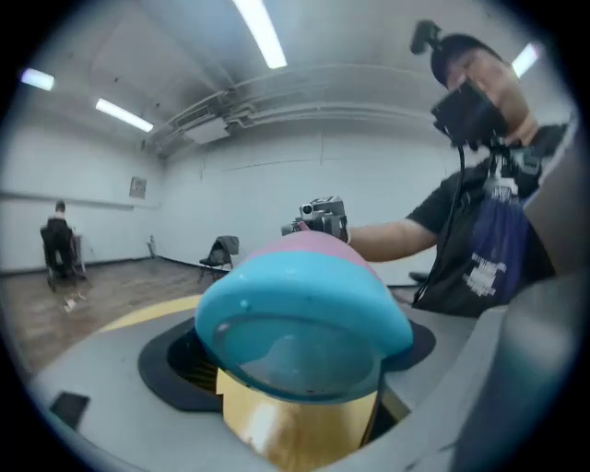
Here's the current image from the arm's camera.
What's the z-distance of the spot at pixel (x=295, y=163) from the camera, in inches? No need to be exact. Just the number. 97
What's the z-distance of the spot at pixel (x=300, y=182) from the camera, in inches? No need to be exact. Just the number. 97
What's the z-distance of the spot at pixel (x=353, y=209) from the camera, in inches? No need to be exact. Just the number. 91
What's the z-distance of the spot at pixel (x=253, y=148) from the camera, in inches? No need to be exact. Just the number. 103
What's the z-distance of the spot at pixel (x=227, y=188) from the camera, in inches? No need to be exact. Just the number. 107
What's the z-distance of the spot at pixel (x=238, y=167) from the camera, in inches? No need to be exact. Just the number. 105
